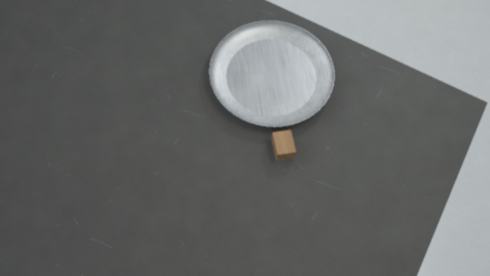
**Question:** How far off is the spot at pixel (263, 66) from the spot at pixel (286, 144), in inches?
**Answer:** 7.7

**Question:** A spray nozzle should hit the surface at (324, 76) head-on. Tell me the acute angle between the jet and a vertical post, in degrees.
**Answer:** 21

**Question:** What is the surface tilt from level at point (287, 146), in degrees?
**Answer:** 0

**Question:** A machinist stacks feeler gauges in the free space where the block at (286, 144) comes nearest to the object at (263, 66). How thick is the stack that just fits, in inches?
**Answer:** 0.5

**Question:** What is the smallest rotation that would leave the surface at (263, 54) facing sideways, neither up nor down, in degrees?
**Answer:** 90

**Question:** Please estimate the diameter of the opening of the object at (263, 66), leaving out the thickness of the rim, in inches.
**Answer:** 9.9

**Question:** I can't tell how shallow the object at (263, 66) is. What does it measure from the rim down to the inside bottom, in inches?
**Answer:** 0.8

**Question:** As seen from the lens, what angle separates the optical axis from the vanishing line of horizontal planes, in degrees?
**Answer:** 64

